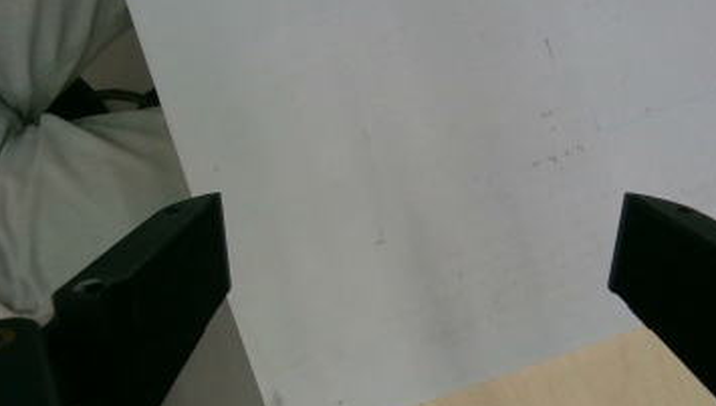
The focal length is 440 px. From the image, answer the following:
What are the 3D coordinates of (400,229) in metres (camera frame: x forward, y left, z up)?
(0.270, -0.026, -0.016)

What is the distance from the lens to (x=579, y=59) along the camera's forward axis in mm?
261

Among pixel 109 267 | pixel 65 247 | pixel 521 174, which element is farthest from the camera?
pixel 65 247

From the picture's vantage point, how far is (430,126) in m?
0.27

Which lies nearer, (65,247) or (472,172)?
(472,172)

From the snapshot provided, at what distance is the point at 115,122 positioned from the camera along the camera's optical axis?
1.426 ft

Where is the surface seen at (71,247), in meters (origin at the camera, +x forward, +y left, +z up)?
(0.402, 0.254, -0.039)

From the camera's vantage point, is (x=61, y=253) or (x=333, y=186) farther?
(x=61, y=253)

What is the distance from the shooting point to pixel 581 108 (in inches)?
10.32

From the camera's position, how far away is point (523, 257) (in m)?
0.27

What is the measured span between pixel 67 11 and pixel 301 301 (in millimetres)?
382

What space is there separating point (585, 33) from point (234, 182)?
23.5cm

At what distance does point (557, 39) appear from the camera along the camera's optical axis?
0.856 ft

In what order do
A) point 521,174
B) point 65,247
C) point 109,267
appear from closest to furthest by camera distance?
1. point 109,267
2. point 521,174
3. point 65,247

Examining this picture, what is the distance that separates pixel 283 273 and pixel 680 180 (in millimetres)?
253

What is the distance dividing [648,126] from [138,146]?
40.8 centimetres

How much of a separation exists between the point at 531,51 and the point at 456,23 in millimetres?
49

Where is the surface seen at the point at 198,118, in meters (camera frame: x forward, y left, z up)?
(0.272, 0.097, 0.052)

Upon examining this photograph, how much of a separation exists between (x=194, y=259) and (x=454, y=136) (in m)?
0.21

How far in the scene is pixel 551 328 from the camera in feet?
0.88

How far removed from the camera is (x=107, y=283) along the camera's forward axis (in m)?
0.07

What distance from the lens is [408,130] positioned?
26.7 cm
